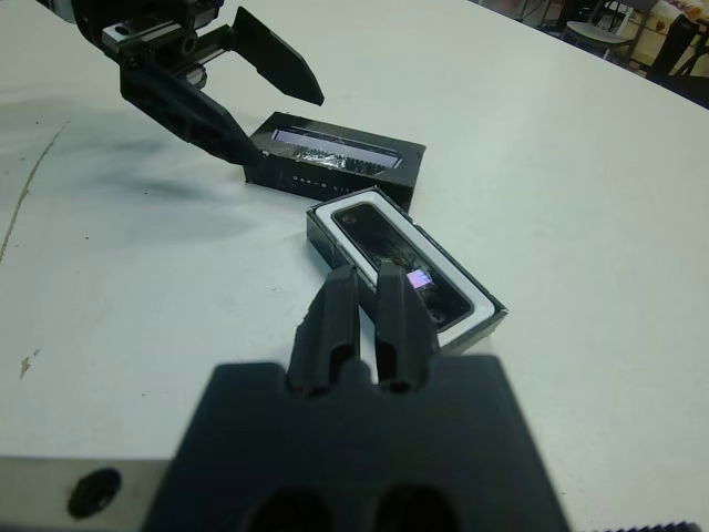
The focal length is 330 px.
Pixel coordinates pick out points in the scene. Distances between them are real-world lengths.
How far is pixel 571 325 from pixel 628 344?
0.101ft

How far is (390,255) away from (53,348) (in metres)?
0.154

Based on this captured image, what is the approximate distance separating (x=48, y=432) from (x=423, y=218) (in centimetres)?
21.2

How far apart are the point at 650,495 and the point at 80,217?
0.309m

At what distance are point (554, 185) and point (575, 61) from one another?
0.355 meters

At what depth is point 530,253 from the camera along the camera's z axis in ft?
0.689

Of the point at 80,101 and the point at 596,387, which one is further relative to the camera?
the point at 80,101

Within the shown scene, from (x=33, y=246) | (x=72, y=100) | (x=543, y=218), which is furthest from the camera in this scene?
(x=72, y=100)

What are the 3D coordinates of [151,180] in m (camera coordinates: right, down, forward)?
(-0.139, -0.068, 0.212)

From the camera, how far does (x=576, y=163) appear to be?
0.939ft

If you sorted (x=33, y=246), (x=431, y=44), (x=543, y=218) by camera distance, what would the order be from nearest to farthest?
1. (x=33, y=246)
2. (x=543, y=218)
3. (x=431, y=44)

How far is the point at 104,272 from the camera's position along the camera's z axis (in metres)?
0.164

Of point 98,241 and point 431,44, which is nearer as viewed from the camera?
point 98,241

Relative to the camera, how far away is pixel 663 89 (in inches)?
17.44

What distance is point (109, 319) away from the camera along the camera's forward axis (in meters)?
0.149

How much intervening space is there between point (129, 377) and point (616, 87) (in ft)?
1.953

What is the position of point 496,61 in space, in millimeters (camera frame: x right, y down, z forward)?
(174, -295, 433)

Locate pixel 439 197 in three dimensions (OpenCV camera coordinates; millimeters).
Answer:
(53, -62, 236)

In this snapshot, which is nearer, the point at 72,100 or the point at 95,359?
the point at 95,359

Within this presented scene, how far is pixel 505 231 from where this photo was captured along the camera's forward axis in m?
0.221

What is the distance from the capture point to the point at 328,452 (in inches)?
1.87

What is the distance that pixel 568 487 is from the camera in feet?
0.424

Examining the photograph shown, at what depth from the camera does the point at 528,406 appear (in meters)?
0.148
